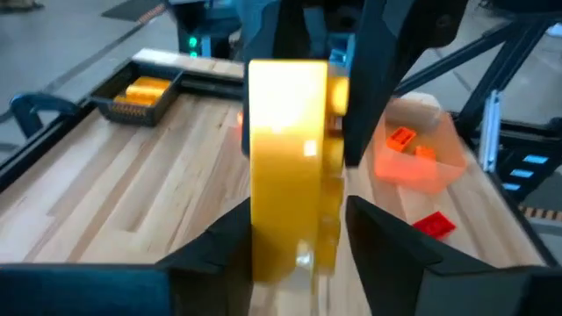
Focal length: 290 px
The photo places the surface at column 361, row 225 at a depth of 9.0 centimetres.
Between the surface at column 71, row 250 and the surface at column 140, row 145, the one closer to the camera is the surface at column 71, row 250.
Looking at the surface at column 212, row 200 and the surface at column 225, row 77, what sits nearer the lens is the surface at column 212, row 200.
